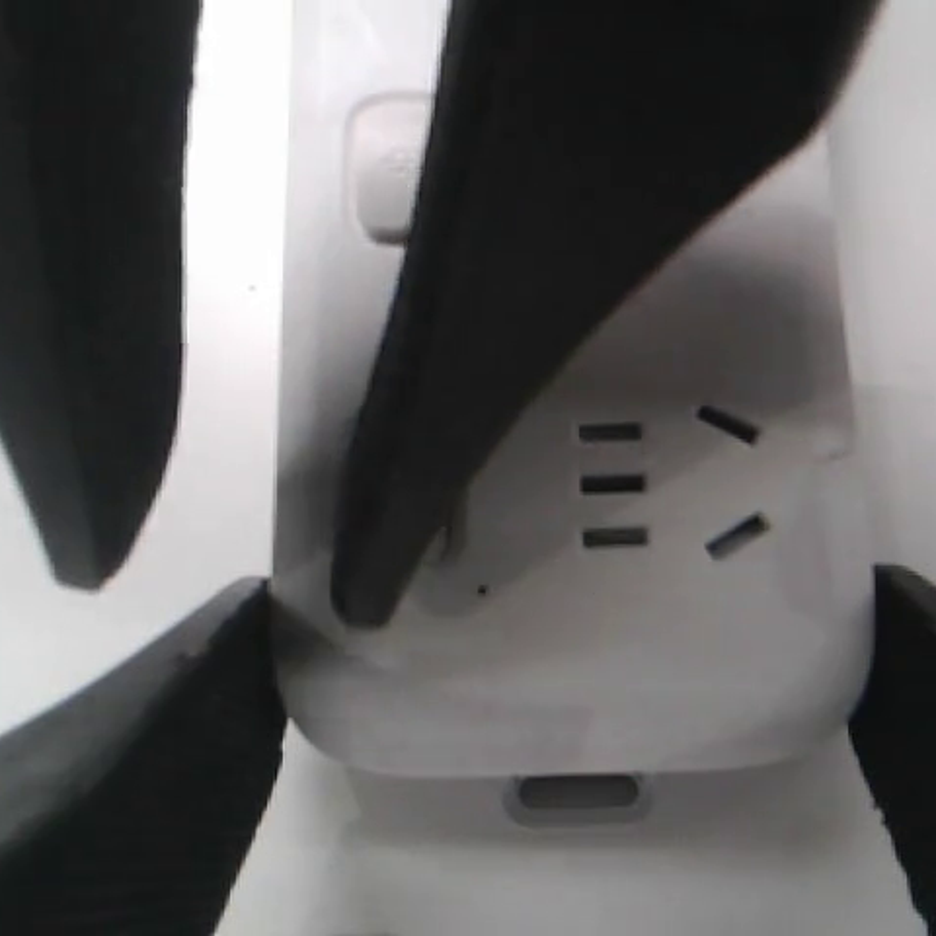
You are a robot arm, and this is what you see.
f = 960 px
The gripper's vertical error to the power strip at column 584, row 665, expressed in its own frame, is 0.8 centimeters up.
The horizontal and vertical correction to target the end socket at column 652, row 478 is 0.9 centimeters right and 2.6 centimeters up.
